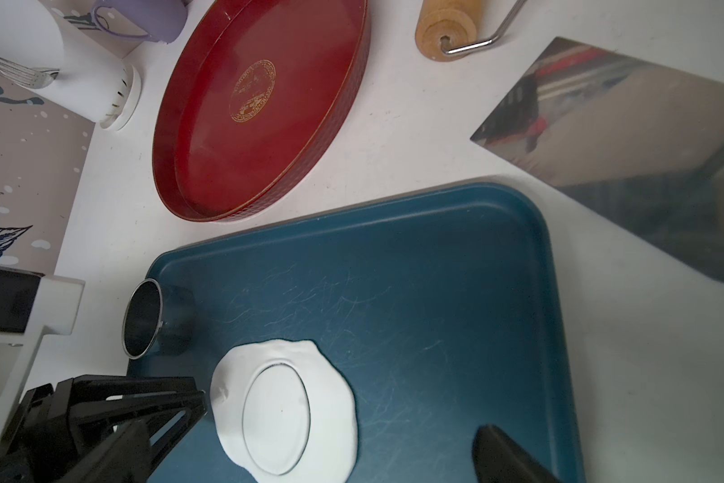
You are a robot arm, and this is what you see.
wrist frame vert delta from the tool axis to the red plate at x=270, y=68 - Up by 12.1 cm.
tool tip to the blue tray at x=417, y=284 - 11.9 cm.
the red plate horizontal side vs hand - Left.
